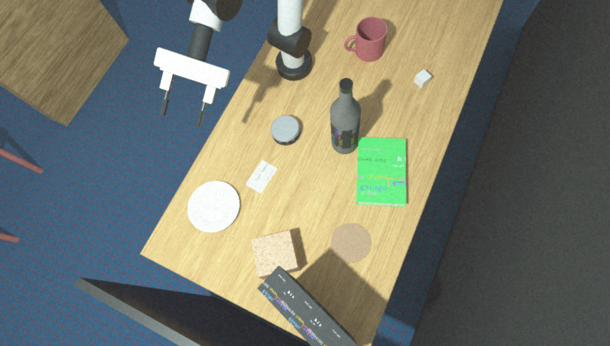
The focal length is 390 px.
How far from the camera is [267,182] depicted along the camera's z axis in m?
1.093

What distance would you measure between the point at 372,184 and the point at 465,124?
3.958 feet

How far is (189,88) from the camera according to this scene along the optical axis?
87.98 inches

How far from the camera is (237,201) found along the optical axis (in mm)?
1067

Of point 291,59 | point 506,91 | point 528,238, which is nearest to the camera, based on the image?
point 528,238

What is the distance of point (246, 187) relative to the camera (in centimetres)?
109.3

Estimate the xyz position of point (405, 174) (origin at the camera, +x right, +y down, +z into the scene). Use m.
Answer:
(0.269, 0.005, 1.038)

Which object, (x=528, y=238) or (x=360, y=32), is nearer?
(x=528, y=238)

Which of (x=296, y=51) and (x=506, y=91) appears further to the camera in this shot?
(x=506, y=91)

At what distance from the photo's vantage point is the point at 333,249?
3.311ft

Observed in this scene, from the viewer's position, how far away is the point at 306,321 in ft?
2.243

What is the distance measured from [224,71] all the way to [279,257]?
455mm

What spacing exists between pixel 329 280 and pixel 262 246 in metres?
0.191

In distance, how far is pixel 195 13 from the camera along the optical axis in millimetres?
795

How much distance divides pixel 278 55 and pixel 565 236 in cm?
88.3

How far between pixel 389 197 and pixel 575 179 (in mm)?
406

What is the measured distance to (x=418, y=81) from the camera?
1.141m

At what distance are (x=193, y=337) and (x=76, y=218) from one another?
151.5 cm

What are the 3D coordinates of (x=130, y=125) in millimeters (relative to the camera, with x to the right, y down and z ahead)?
(-985, -266, 2182)

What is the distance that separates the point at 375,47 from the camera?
3.739ft

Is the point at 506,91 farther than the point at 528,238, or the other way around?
the point at 506,91

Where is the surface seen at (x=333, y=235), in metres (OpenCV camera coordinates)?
(0.075, 0.164, 1.021)

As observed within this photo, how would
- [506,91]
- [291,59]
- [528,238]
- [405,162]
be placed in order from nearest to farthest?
1. [528,238]
2. [405,162]
3. [291,59]
4. [506,91]
